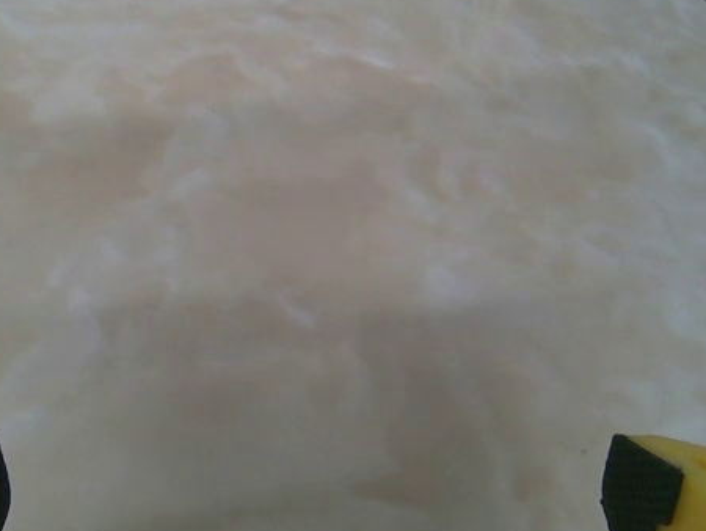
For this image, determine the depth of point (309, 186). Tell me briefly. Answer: Estimated at 21.6 cm.
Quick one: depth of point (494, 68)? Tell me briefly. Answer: 26.3 cm or so.
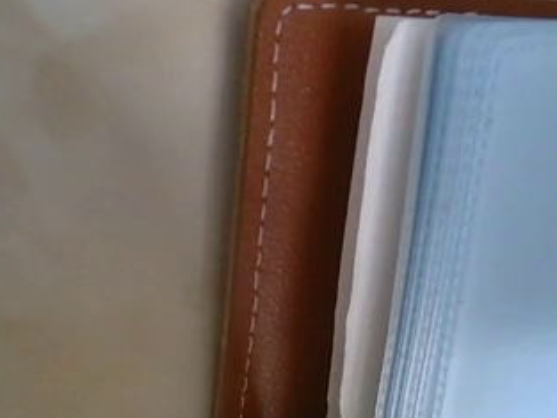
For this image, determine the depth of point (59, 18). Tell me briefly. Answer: Estimated at 6.6 cm.
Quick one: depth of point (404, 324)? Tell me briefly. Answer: 8.3 cm or so.
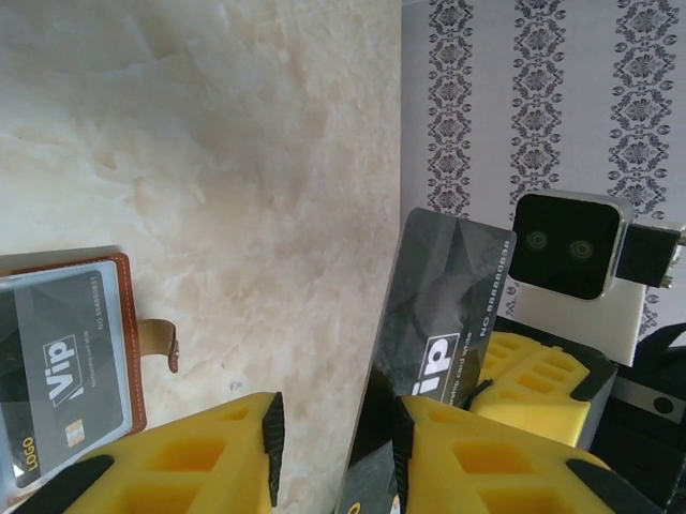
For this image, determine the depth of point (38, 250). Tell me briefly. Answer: Estimated at 19.2 cm.
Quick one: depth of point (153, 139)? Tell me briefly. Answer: 24.9 cm or so.
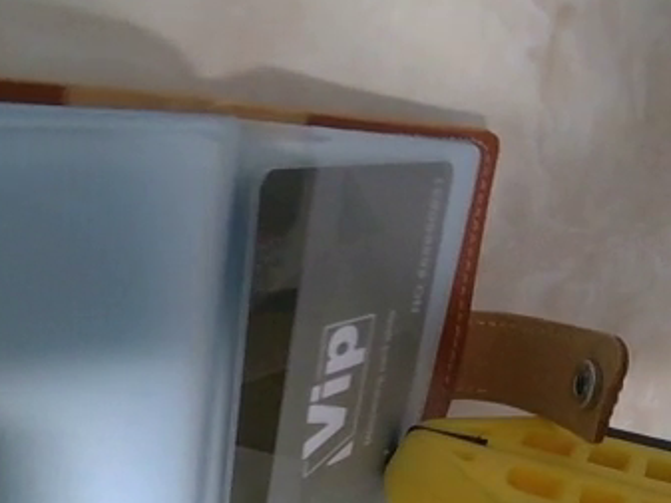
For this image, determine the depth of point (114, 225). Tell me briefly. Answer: Estimated at 9.6 cm.
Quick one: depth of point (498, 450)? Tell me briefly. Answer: 15.6 cm or so.
